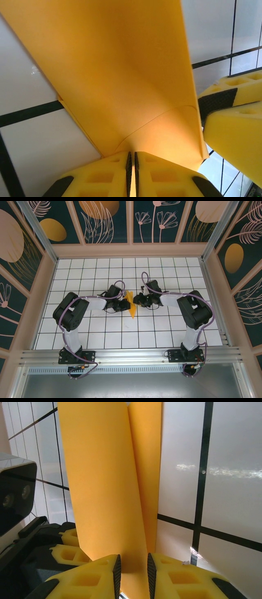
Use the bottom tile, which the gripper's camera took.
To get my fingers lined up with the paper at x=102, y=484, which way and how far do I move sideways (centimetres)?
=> left 1.9 centimetres
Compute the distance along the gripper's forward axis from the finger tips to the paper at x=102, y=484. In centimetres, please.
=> ~2.3 centimetres
